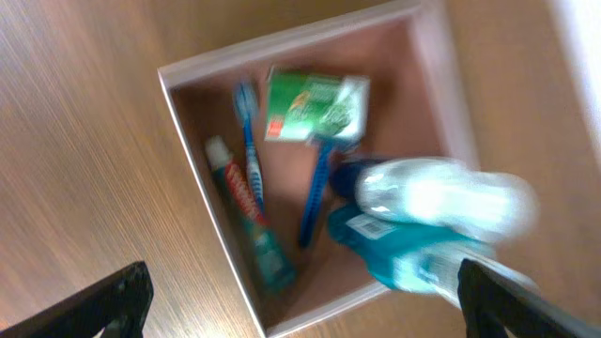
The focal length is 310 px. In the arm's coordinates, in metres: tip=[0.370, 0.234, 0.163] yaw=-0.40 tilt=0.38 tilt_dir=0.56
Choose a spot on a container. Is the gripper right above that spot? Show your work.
Container: pixel (385, 42)
Going straight down, the gripper lands at: (252, 184)
Gap right in the picture ≈ 0.121 m
Gap up in the picture ≈ 0.128 m
Picture right, in the arm's axes = (cos(yaw), sin(yaw)) = (cos(-0.40), sin(-0.40)) = (0.921, -0.389)
Picture up, in the arm's axes = (-sin(yaw), cos(yaw)) = (0.389, 0.921)
Move = gap right × picture right + gap up × picture up = 0.121 × (0.921, -0.389) + 0.128 × (0.389, 0.921) = (0.161, 0.071) m
Target = tip + move = (0.370, 0.234) + (0.161, 0.071) = (0.531, 0.305) m
Distance to move = √(0.161² + 0.071²) = 0.176 m
Lined up (within 0.02 m)? 0.176 ≥ 0.02, so no
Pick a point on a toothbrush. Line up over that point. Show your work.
Toothbrush: pixel (245, 99)
Going straight down, the gripper lands at: (252, 184)
Gap right in the picture ≈ -0.005 m
Gap up in the picture ≈ 0.074 m
Picture right, in the arm's axes = (cos(yaw), sin(yaw)) = (cos(-0.40), sin(-0.40)) = (0.921, -0.389)
Picture up, in the arm's axes = (-sin(yaw), cos(yaw)) = (0.389, 0.921)
Move = gap right × picture right + gap up × picture up = -0.005 × (0.921, -0.389) + 0.074 × (0.389, 0.921) = (0.024, 0.070) m
Target = tip + move = (0.370, 0.234) + (0.024, 0.070) = (0.394, 0.304) m
Distance to move = √(0.024² + 0.070²) = 0.074 m
Already lined up (within 0.02 m)? 0.074 ≥ 0.02, so no
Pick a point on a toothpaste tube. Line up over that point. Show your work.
Toothpaste tube: pixel (278, 275)
Going straight down, the gripper lands at: (252, 184)
Gap right in the picture ≈ 0.022 m
Gap up in the picture ≈ -0.084 m
Picture right, in the arm's axes = (cos(yaw), sin(yaw)) = (cos(-0.40), sin(-0.40)) = (0.921, -0.389)
Picture up, in the arm's axes = (-sin(yaw), cos(yaw)) = (0.389, 0.921)
Move = gap right × picture right + gap up × picture up = 0.022 × (0.921, -0.389) + (-0.084) × (0.389, 0.921) = (-0.012, -0.086) m
Target = tip + move = (0.370, 0.234) + (-0.012, -0.086) = (0.358, 0.148) m
Distance to move = √((-0.012)² + (-0.086)²) = 0.087 m
Already lined up (within 0.02 m)? 0.087 ≥ 0.02, so no
